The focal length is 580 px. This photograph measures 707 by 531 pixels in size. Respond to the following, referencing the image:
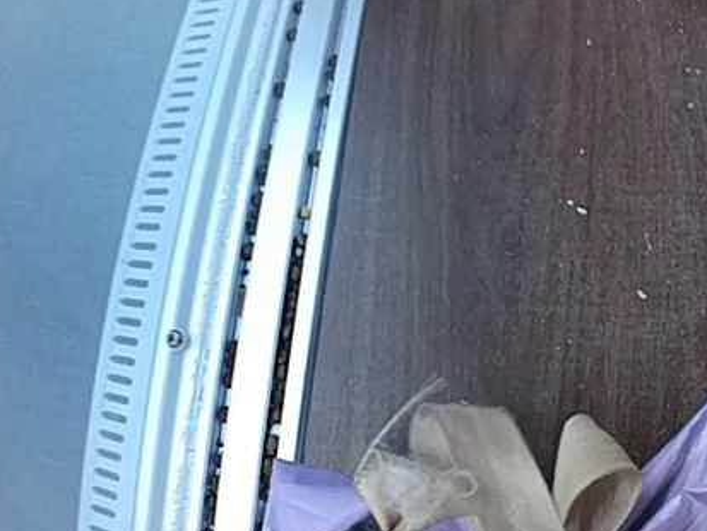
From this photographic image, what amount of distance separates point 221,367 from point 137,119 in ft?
0.560

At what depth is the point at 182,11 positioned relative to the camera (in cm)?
36.7

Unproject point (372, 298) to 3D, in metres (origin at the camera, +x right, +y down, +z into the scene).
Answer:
(0.009, 0.016, 0.285)

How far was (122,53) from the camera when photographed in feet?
1.214

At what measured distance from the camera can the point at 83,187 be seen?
34.6 centimetres

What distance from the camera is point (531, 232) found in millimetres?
273

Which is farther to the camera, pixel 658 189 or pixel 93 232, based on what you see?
pixel 93 232

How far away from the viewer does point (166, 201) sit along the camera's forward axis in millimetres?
326

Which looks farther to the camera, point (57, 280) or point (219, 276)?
point (57, 280)

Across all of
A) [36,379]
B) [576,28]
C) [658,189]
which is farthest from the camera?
[36,379]

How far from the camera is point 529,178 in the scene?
0.918 feet

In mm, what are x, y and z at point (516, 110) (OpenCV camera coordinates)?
(86, -81, 291)

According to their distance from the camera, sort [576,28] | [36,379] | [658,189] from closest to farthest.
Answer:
[658,189], [576,28], [36,379]

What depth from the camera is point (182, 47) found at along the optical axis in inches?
14.05

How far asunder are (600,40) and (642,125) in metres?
0.058

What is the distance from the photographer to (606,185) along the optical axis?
0.269 m

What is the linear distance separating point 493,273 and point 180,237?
0.562ft

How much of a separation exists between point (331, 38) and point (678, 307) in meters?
0.248

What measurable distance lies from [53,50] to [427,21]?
0.291 meters

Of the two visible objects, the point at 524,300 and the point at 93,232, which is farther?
the point at 93,232

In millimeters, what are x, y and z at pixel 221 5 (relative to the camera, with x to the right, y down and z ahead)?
(-90, -174, 359)

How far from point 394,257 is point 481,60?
122 mm

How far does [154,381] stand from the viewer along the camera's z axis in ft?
0.981
